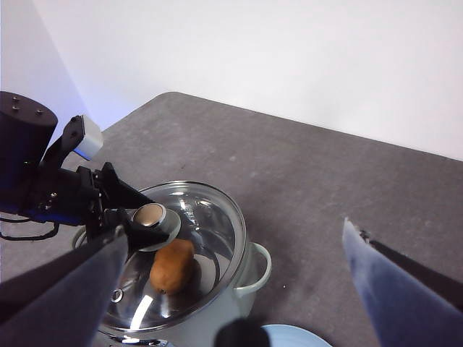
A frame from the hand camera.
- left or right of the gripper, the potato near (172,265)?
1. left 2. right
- 1
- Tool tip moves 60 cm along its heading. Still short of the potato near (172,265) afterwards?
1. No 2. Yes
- 1
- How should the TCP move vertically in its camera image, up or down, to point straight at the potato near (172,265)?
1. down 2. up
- 1
